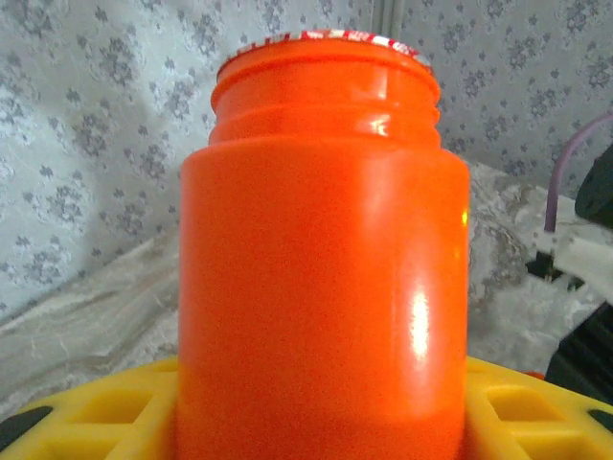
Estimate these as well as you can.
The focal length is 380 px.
camera range to the bottle at (321, 269) (centimetres): 5.1
farther-by the point at (528, 96) vs the point at (34, 396) (centimetres): 23.0
the point at (110, 175) z distance from camera (centimetres): 46.3
